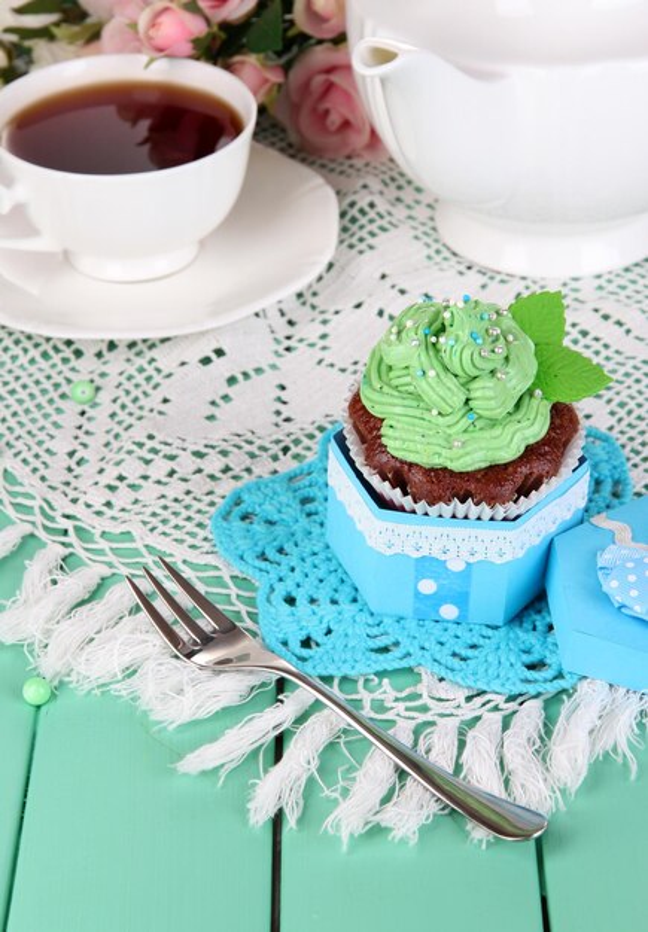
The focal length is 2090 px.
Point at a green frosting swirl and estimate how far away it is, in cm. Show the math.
Position in the image: (455, 386)
Endpoints: (374, 347), (547, 429)
Size in the image = sqrt((547 - 374)^2 + (429 - 347)^2) = 191 px
Real size: about 5.5 cm
Distance = focal length * real size / size in the image = 2090 * 5.5 / 191 = 60.2 cm
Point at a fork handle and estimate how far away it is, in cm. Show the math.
Position in the image: (434, 774)
Endpoints: (273, 670), (535, 837)
Size in the image = sqrt((535 - 273)^2 + (837 - 670)^2) = 311 px
Real size: about 8.5 cm
Distance = focal length * real size / size in the image = 2090 * 8.5 / 311 = 57.1 cm
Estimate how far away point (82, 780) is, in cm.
59.1
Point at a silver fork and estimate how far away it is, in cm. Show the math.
Position in the image: (255, 655)
Endpoints: (127, 578), (535, 837)
Size in the image = sqrt((535 - 127)^2 + (837 - 578)^2) = 483 px
Real size: about 13.9 cm
Distance = focal length * real size / size in the image = 2090 * 13.9 / 483 = 60.1 cm
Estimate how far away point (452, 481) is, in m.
0.60
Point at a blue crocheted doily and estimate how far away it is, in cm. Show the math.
Position in the image: (343, 615)
Endpoints: (221, 553), (548, 618)
Size in the image = sqrt((548 - 221)^2 + (618 - 553)^2) = 333 px
Real size: about 10.1 cm
Distance = focal length * real size / size in the image = 2090 * 10.1 / 333 = 63.4 cm
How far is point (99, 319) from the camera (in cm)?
73.9
